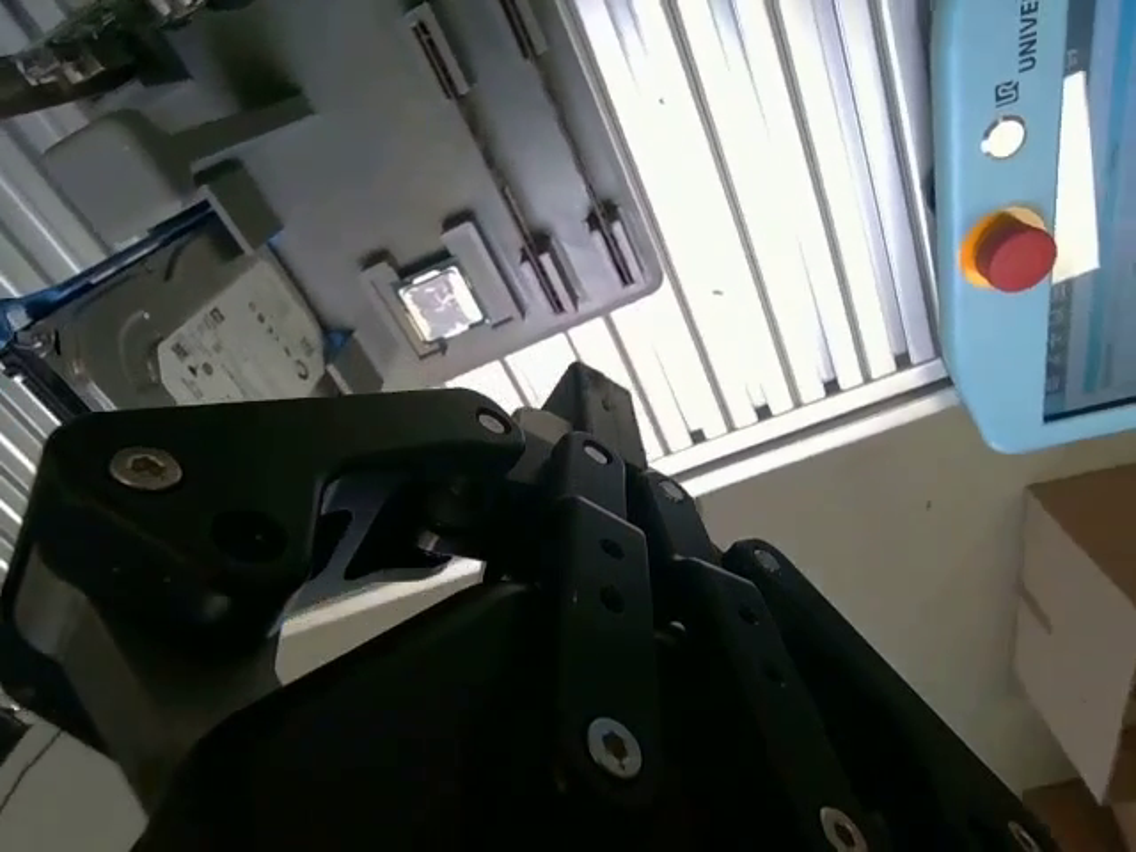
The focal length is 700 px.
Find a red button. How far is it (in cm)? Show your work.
Position in the image: (1016, 256)
Endpoints: (979, 240), (1049, 273)
Size in pixels = sqrt((1049 - 979)**2 + (273 - 240)**2) = 77 px
Real size ~ 3.2 cm
Distance from the camera = focal length * real size / size in pixels = 700 * 3.2 / 77 = 29.1 cm
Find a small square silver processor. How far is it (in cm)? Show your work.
Position in the image: (439, 302)
Endpoints: (425, 272), (456, 334)
Size in pixels = sqrt((456 - 425)**2 + (334 - 272)**2) = 69 px
Real size ~ 3.4 cm
Distance from the camera = focal length * real size / size in pixels = 700 * 3.4 / 69 = 34.5 cm
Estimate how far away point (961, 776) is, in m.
0.082
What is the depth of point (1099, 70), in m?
0.282
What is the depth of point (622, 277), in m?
0.332
